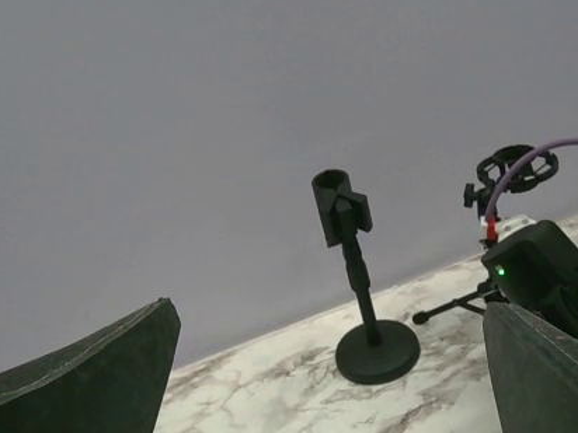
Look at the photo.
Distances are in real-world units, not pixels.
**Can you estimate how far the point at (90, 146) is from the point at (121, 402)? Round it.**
Approx. 23 in.

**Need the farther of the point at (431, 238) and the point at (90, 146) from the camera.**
The point at (431, 238).

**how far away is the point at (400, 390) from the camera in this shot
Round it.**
Approx. 25 in.

